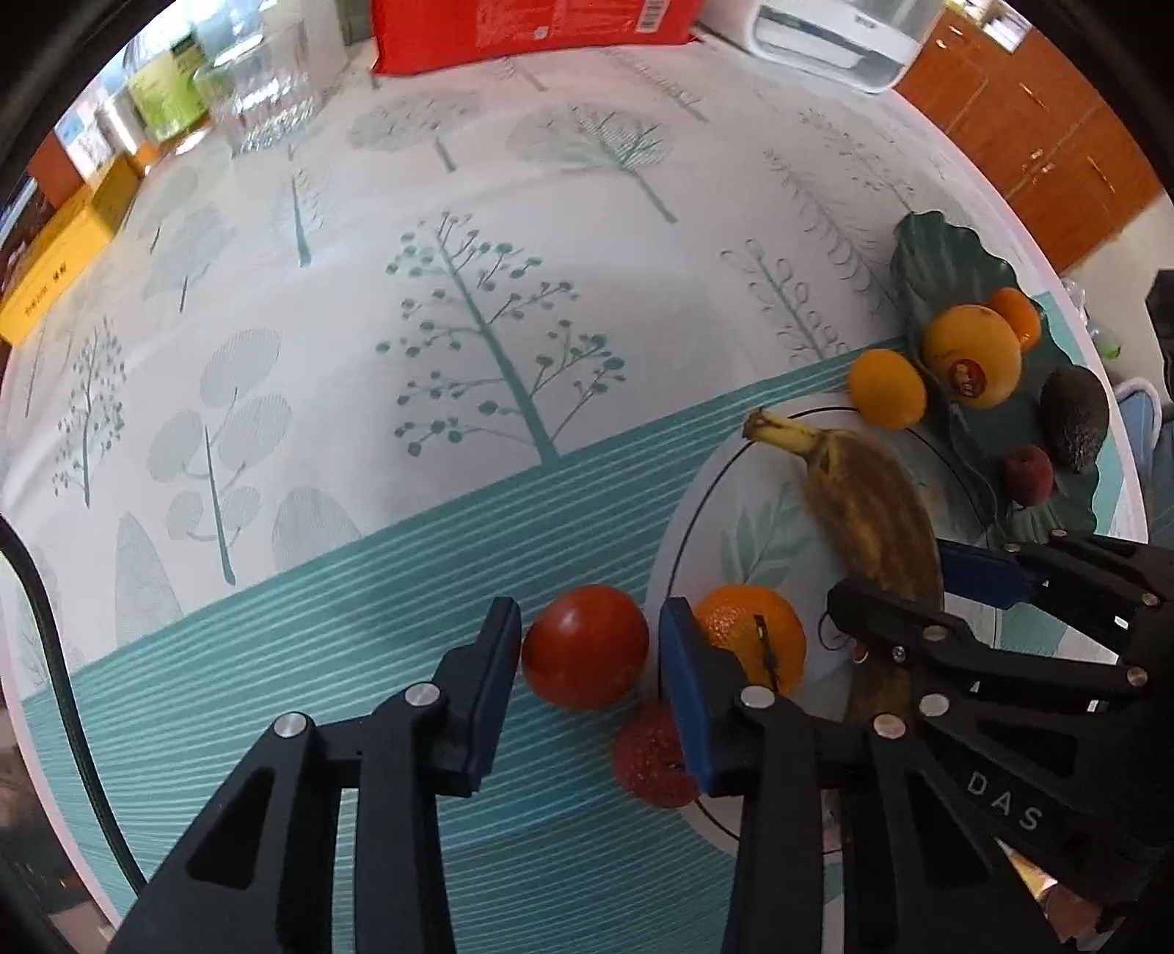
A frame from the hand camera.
Report x, y, z in centimetres for the banana, relative to the camera, with axes x right, y down, z forward.

(8.9, 0.0, 12.5)

